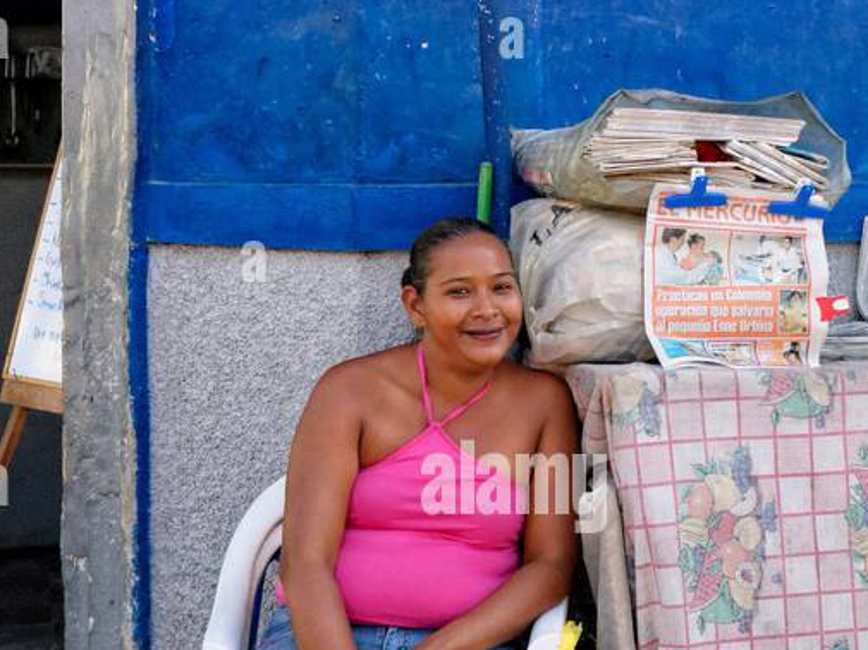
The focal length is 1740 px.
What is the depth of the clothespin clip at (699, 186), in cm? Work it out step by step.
Opposite edges: (662, 199), (728, 196)
Real size ~ 11.9 cm
Size in the image = sqrt((728 - 662)**2 + (199 - 196)**2) = 66 px
Depth = focal length * real size / size in the image = 1740 * 11.9 / 66 = 313.7 cm
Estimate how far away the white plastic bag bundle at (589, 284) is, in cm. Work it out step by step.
Opposite edges: (561, 201), (561, 370)
Real size ~ 30.9 cm
Size in the image = 370 - 201 = 169 px
Depth = focal length * real size / size in the image = 1740 * 30.9 / 169 = 318.1 cm
